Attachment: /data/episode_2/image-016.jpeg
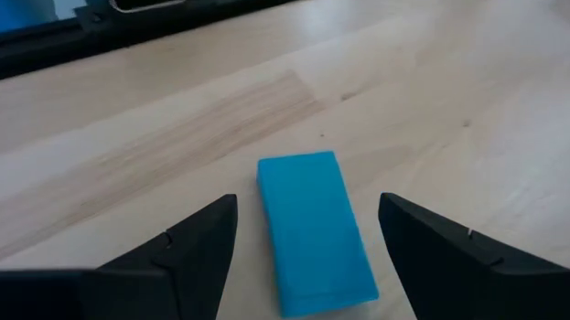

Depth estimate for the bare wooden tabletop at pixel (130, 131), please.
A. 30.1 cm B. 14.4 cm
B
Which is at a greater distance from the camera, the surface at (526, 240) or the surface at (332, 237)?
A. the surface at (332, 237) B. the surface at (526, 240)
B
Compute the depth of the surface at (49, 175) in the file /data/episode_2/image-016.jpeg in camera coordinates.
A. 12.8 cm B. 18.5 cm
A
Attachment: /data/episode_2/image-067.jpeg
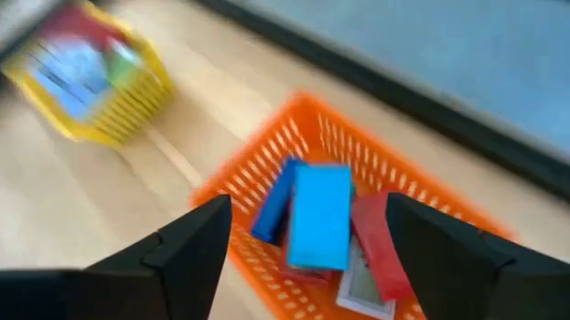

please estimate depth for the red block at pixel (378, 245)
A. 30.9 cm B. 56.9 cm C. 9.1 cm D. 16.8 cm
D
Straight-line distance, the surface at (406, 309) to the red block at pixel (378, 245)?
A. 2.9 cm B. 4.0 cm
B
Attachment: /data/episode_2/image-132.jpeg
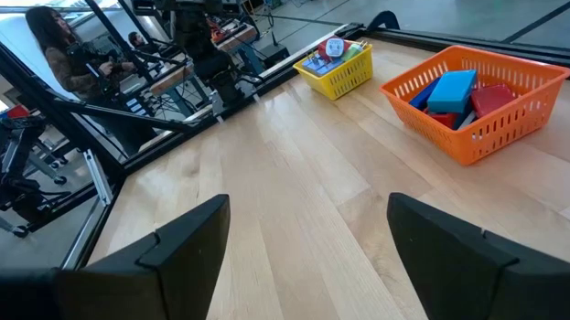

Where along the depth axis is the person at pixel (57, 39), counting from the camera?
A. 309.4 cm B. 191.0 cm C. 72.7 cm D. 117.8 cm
B
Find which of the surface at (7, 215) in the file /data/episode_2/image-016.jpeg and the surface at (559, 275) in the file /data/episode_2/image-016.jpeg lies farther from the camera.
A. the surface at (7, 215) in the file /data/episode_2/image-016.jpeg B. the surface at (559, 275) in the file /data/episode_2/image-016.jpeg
A
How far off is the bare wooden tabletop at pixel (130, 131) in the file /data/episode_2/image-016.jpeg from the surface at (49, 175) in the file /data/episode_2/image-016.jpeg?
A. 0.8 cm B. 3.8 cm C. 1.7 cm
B
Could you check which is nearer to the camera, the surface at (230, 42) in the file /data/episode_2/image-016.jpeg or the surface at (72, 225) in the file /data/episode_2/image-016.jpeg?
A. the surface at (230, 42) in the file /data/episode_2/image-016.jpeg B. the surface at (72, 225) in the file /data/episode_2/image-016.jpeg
B
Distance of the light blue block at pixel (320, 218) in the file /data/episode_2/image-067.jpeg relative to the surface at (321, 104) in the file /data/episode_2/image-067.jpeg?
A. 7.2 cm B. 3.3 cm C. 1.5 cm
A
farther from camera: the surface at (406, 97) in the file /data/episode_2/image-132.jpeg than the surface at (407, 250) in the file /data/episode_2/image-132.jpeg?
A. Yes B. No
A
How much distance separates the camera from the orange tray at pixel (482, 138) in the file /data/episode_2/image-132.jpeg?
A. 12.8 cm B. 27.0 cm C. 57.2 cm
B
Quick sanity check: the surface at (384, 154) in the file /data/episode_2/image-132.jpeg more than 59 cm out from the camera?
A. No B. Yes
A
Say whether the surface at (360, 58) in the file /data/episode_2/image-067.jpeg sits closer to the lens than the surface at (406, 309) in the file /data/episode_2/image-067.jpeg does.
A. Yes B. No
B
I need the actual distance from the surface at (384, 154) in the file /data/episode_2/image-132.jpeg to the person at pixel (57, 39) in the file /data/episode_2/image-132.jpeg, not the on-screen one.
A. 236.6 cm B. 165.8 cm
A
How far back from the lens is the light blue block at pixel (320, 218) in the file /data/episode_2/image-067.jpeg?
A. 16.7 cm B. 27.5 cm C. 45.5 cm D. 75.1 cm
A
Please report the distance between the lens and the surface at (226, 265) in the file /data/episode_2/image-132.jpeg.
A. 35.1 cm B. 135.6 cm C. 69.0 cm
A
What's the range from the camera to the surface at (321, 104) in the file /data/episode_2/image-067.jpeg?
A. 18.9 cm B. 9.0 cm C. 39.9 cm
A
